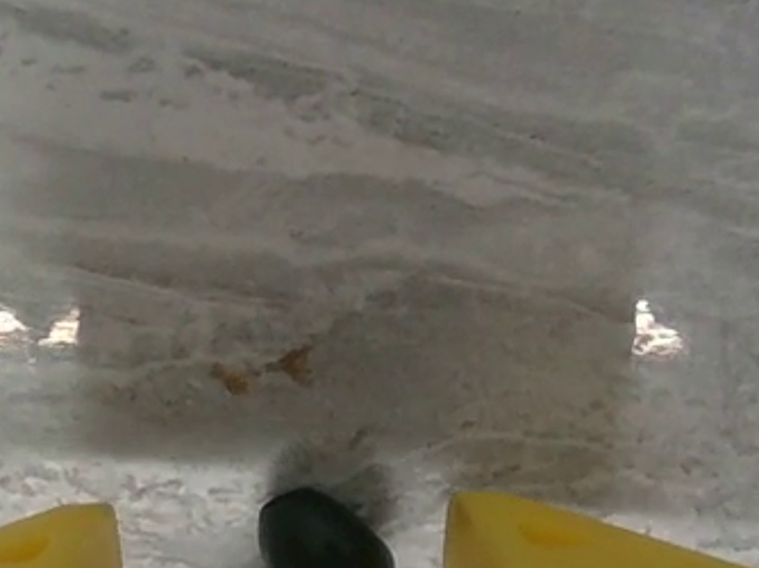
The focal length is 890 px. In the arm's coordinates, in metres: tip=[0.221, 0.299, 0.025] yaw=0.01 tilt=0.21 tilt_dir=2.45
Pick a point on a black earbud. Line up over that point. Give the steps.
Black earbud: at (328, 564)
Where the gripper would land: (291, 503)
Error right in the image ≈ 0.005 m
Error up in the image ≈ -0.006 m
Image right, in the arm's axes = (cos(yaw), sin(yaw)) = (cos(0.01), sin(0.01)) = (1.000, 0.010)
Image up, in the arm's axes = (-sin(yaw), cos(yaw)) = (-0.010, 1.000)
Move = error right × image right + error up × image up = 0.005 × (1.000, 0.010) + (-0.006) × (-0.010, 1.000) = (0.005, -0.006) m
New position = tip + move = (0.221, 0.299) + (0.005, -0.006) = (0.226, 0.293) m
Length of the move = √(0.005² + (-0.006)²) = 0.008 m
Lined up before moving (within 0.02 m)? 0.008 < 0.02, so yes
